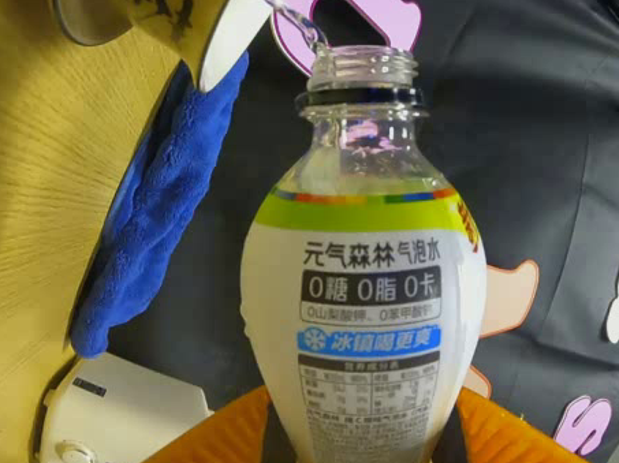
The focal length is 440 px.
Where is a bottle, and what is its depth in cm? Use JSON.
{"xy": [364, 247], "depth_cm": 8.0}
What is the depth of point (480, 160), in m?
0.746
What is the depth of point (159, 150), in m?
0.323
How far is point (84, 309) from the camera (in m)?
0.277
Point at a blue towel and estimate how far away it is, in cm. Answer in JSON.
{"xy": [164, 186], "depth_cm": 32.9}
